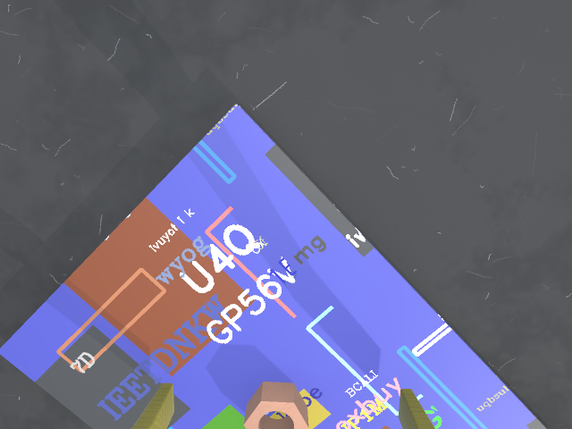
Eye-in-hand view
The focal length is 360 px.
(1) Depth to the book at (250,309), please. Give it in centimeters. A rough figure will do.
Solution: 17 centimeters
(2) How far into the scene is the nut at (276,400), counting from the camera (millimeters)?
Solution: 162 millimeters
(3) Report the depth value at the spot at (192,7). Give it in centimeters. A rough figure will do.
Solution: 15 centimeters
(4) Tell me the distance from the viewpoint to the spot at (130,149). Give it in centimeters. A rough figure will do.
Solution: 16 centimeters
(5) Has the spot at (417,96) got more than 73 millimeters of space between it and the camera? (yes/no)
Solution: yes
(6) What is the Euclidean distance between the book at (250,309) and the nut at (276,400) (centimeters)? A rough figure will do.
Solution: 4 centimeters
